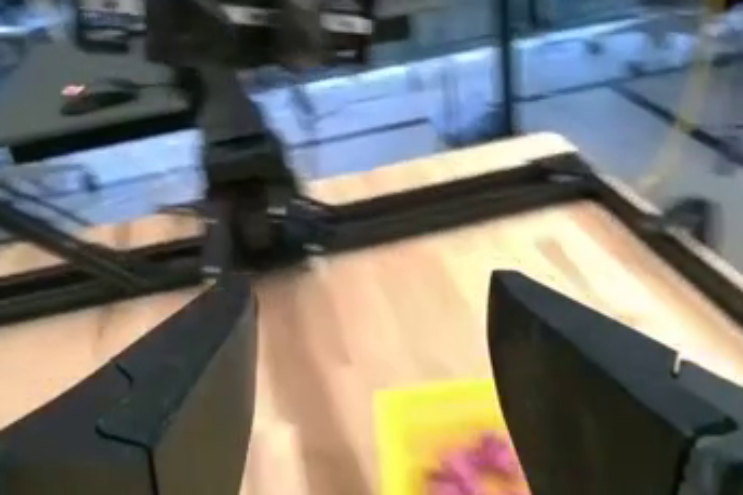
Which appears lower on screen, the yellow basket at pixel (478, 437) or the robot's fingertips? the yellow basket at pixel (478, 437)
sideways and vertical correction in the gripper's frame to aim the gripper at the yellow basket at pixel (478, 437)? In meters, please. right 0.099 meters; down 0.274 meters
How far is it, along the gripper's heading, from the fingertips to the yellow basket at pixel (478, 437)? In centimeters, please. 28.3 centimeters
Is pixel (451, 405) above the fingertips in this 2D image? no
